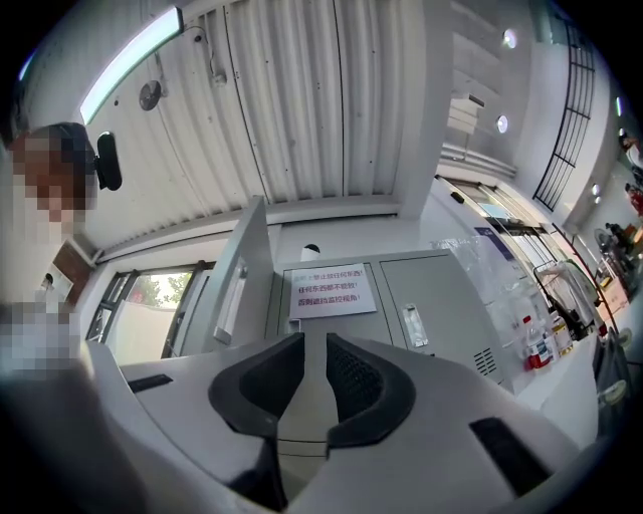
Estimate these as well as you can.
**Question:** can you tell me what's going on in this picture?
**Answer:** a fisheye view past black gripper jaws shows a white and grey cabinet with a paper sign on it, in a room with a window, a ridged ceiling and a blurred-out person on the left.

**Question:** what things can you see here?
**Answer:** gripper jaws, cabinet, paper sign, window, ceiling light, bottles, a person

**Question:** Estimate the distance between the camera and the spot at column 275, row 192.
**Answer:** 133.6 cm

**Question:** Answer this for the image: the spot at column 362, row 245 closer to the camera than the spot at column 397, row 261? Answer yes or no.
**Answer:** No

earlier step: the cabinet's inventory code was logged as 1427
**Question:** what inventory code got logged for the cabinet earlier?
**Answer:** 1427

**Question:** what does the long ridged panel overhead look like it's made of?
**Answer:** corrugated metal, painted white

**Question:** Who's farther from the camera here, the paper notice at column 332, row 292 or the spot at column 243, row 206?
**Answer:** The spot at column 243, row 206

